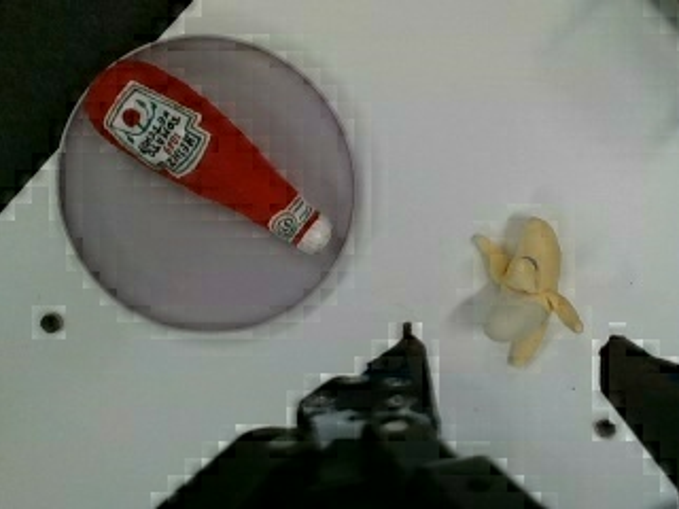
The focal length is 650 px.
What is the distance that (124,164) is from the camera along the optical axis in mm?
542

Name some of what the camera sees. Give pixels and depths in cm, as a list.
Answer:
- banana (525, 285): 53.9 cm

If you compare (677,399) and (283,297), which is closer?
(677,399)

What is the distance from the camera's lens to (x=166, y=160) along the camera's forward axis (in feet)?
1.65

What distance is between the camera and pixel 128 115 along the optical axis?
1.648 feet

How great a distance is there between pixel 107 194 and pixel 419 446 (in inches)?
19.31

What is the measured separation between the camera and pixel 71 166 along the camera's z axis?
544 mm

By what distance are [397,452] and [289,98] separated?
1.580 feet

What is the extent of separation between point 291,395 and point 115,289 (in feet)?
0.55

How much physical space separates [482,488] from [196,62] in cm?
51.1

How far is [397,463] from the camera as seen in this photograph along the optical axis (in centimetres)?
9.6

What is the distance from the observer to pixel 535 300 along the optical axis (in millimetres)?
540

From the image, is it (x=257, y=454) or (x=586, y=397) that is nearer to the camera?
(x=257, y=454)

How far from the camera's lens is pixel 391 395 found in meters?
0.12

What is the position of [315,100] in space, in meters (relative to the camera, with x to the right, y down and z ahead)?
(-0.021, -0.130, 0.555)

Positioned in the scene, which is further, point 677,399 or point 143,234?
point 143,234

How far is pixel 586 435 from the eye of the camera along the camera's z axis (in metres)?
0.55

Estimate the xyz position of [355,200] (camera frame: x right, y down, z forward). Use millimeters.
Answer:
(13, -46, 557)
